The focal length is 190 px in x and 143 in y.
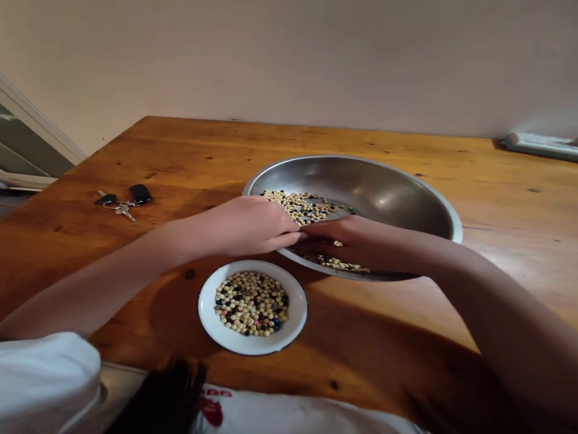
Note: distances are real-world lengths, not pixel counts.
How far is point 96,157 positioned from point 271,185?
412 millimetres

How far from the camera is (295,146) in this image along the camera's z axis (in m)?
0.478

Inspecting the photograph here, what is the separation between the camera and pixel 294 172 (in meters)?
0.317

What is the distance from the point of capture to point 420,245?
17.2 cm

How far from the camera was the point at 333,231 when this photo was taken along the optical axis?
199 millimetres

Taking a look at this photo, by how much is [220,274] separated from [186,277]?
6.4 cm

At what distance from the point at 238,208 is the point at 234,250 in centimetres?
5.1

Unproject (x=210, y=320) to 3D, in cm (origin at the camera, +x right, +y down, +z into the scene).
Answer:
(-8.0, 13.9, 17.7)

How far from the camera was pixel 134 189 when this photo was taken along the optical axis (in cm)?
28.9

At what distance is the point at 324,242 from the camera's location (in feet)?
0.685

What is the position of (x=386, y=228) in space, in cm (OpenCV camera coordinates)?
(8.2, 1.4, 19.3)

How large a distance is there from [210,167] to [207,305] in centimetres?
33.4

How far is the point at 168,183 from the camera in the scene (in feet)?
1.063

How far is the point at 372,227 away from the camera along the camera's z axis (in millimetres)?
191

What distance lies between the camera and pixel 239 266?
0.215 m

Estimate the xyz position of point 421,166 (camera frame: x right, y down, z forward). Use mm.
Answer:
(273, -144, 487)
